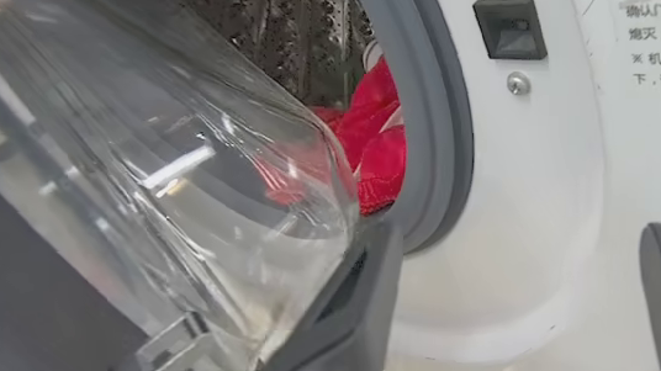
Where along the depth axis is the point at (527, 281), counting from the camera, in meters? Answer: About 0.295 meters.
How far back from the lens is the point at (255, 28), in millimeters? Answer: About 552 millimeters.
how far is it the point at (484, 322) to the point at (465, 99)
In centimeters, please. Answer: About 16.8 centimeters.
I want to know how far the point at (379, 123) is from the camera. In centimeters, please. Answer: About 43.2 centimeters.
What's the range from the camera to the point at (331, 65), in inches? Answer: About 20.1 inches.
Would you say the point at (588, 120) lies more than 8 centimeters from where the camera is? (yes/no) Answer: Yes.
